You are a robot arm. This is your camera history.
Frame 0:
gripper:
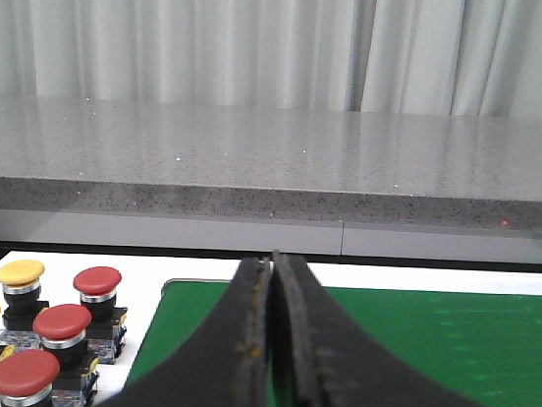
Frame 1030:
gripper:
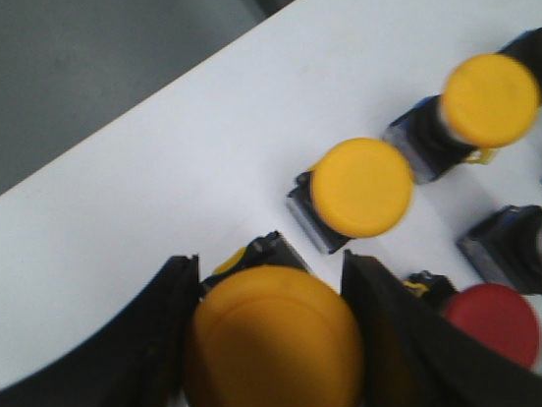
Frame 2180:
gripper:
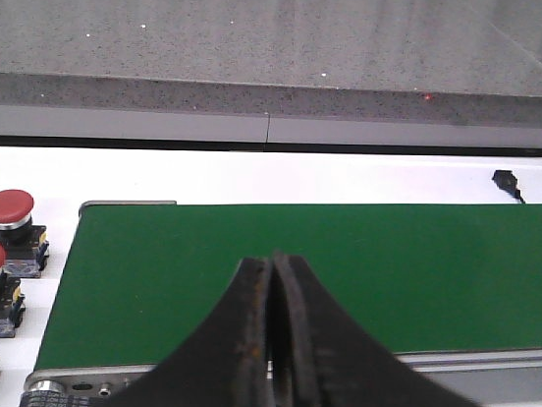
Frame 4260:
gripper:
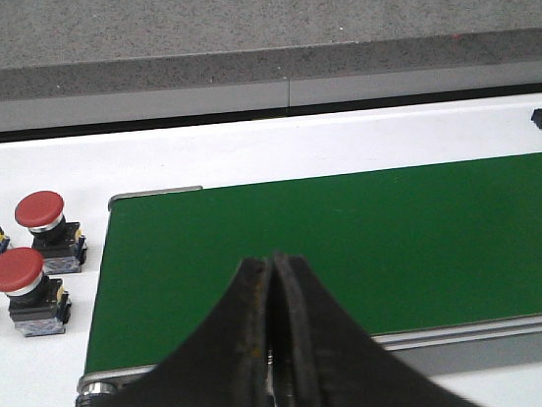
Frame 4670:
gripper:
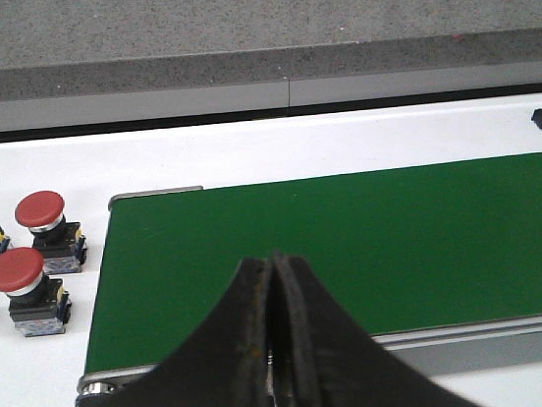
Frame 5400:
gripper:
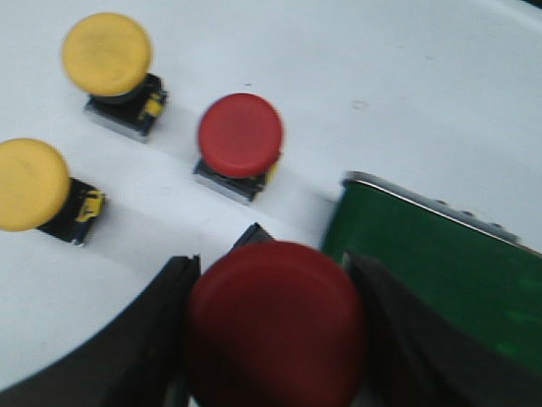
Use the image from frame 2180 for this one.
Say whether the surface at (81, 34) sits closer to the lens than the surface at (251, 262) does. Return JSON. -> {"result": false}
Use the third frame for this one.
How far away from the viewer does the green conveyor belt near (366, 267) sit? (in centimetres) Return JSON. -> {"result_cm": 38}
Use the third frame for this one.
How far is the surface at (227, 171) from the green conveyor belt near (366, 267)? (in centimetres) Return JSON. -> {"result_cm": 25}
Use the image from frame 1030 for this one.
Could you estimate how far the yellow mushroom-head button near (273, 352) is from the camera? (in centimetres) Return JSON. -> {"result_cm": 10}
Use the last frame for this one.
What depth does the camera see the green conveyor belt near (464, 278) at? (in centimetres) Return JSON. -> {"result_cm": 21}
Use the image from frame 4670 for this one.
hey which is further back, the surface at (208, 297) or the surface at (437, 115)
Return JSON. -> {"result": "surface at (437, 115)"}
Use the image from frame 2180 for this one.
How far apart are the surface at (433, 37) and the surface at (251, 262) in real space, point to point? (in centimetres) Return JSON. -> {"result_cm": 69}
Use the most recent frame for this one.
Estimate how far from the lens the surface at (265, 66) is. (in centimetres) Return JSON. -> {"result_cm": 29}
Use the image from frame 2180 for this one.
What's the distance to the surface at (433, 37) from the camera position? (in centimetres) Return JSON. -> {"result_cm": 71}
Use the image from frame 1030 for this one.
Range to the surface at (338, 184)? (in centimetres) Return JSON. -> {"result_cm": 18}
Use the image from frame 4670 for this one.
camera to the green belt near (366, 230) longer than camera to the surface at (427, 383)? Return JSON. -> {"result": true}
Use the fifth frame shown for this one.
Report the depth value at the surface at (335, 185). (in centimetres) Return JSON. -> {"result_cm": 41}
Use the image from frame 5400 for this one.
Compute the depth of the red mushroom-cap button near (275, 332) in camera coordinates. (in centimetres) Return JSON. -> {"result_cm": 10}
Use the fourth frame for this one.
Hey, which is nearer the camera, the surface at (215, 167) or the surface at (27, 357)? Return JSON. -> {"result": "surface at (27, 357)"}
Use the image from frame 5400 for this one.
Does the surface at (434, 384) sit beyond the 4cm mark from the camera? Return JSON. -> {"result": true}
